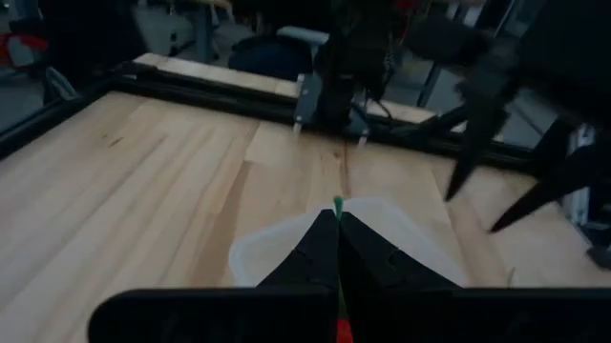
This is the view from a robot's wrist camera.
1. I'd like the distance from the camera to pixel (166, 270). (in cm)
27.2 centimeters
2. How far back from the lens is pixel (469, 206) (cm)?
43.0 centimeters
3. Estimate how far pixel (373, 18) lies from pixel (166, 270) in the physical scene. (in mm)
375 millimeters
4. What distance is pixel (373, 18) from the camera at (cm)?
39.4 centimeters
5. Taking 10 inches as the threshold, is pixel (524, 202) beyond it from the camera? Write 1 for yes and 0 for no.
0
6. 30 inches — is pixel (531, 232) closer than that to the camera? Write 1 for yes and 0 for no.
1
